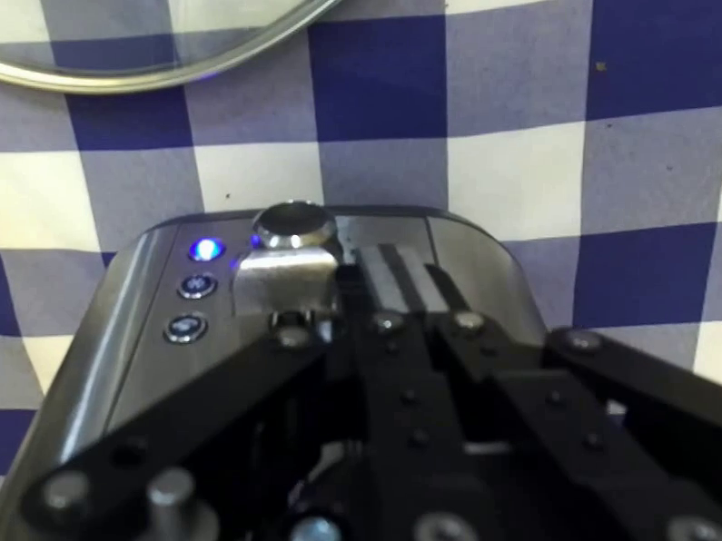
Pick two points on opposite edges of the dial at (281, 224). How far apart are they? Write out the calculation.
Actual size ~ 2.3 cm
Edge pixels: (253, 227), (334, 221)
Size in the image = sqrt((334 - 253)**2 + (227 - 221)**2) = 81 px
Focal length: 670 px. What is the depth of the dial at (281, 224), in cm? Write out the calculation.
Depth = focal length * actual size / size in the image = 670 * 2.3 / 81 = 19.0 cm
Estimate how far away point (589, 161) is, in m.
0.221
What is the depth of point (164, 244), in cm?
22.3
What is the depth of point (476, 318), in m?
0.130
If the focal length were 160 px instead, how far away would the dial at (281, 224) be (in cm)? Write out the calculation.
Depth = focal length * actual size / size in the image = 160 * 2.3 / 81 = 4.5 cm
